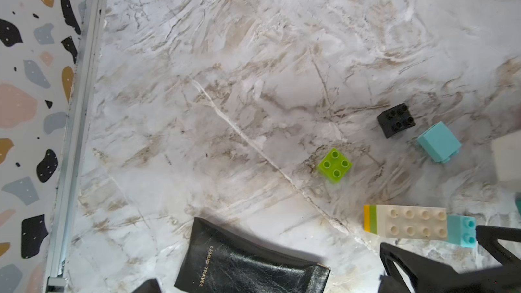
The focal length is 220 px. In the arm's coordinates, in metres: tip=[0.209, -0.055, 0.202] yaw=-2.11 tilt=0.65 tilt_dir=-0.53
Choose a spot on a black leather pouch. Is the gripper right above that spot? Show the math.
Black leather pouch: pixel (251, 279)
Spot straight below the gripper: (270, 234)
Error right in the image ≈ -0.023 m
Error up in the image ≈ -0.046 m
Image right, in the arm's axes = (cos(yaw), sin(yaw)) = (cos(-2.11), sin(-2.11)) = (-0.513, -0.858)
Image up, in the arm's axes = (-sin(yaw), cos(yaw)) = (0.858, -0.513)
Move = error right × image right + error up × image up = -0.023 × (-0.513, -0.858) + (-0.046) × (0.858, -0.513) = (-0.028, 0.043) m
New position = tip + move = (0.209, -0.055) + (-0.028, 0.043) = (0.181, -0.012) m
Length of the move = √((-0.028)² + 0.043²) = 0.051 m
Lined up (within 0.02 m)? 0.051 ≥ 0.02, so no
